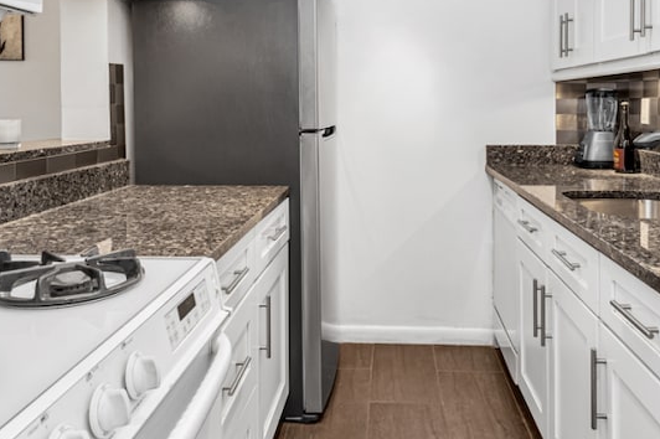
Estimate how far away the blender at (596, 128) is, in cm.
312.1
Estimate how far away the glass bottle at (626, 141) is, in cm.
292.8
